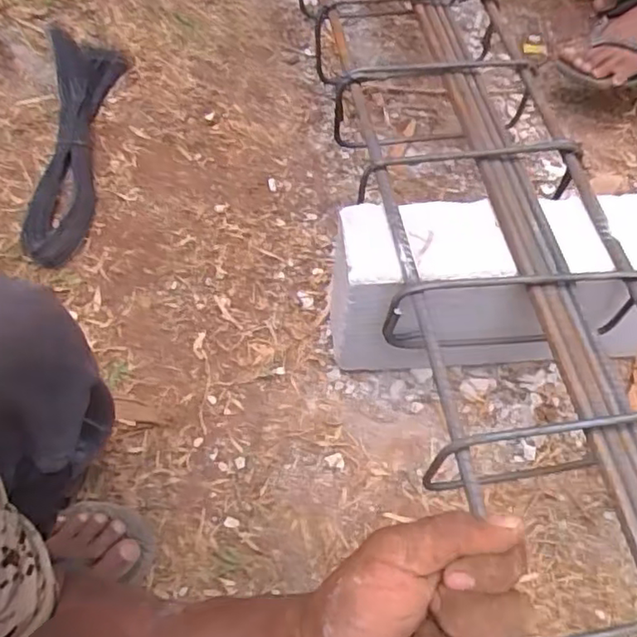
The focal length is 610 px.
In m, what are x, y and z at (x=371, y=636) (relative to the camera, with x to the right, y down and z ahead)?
(0.024, 0.140, 0.268)

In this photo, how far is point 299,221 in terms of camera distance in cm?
88.7

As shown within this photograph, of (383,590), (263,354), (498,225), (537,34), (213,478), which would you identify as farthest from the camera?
(537,34)

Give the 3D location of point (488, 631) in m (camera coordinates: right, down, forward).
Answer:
(0.072, 0.133, 0.258)

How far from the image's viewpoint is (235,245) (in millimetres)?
852

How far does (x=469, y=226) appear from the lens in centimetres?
62.2

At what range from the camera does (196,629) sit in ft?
1.05

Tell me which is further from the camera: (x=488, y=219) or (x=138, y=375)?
(x=138, y=375)

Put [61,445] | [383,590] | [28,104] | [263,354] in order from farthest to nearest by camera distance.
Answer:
[28,104], [263,354], [61,445], [383,590]

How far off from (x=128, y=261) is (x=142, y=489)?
31.5 centimetres

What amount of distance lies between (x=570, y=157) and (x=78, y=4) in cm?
91.8

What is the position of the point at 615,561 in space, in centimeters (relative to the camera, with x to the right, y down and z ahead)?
(32.0, 26.2, 65.5)

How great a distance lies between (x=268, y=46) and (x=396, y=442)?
733 mm

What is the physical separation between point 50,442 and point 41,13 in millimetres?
977

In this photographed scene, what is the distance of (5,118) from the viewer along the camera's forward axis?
0.93 m

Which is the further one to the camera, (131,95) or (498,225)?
(131,95)

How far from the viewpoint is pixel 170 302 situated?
80.2 centimetres

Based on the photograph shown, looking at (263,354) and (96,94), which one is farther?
(96,94)

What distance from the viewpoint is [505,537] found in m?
0.27

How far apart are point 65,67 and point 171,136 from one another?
0.752 ft

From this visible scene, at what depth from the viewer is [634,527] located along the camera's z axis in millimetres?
466

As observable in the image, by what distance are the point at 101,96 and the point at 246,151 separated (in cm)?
25.4

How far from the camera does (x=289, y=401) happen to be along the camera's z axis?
29.20 inches
